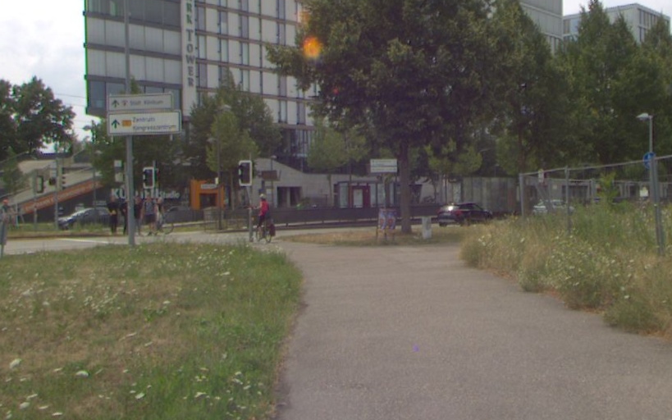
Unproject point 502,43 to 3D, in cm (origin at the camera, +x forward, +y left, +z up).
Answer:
(3083, -643, 616)

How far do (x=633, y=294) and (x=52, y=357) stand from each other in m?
6.31

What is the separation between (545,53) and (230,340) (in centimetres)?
3563

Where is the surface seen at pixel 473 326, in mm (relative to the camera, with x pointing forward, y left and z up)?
(9168, -1589, -1278)

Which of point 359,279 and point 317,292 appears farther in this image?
point 359,279

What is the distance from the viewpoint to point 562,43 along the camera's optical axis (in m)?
49.5

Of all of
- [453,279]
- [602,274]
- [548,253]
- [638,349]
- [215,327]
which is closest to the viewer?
[638,349]

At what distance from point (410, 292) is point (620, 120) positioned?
36.9m

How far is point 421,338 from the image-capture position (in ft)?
27.8

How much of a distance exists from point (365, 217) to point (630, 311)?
138ft

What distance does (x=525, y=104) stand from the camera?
40.3 meters

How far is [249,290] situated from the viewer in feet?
37.6

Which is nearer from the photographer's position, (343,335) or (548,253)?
(343,335)

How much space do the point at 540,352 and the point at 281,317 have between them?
3.49 meters

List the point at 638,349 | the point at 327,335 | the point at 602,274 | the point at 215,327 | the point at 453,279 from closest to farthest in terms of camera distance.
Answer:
1. the point at 638,349
2. the point at 215,327
3. the point at 327,335
4. the point at 602,274
5. the point at 453,279

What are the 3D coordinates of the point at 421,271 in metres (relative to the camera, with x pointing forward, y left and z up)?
(16.72, -1.78, -1.22)

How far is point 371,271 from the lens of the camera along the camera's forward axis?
673 inches

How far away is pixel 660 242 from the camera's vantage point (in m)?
11.5

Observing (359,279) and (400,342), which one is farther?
(359,279)

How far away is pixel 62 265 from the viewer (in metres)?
18.1

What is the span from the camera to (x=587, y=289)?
10.5 metres

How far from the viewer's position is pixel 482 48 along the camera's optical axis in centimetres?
2926

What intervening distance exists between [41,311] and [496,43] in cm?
2256
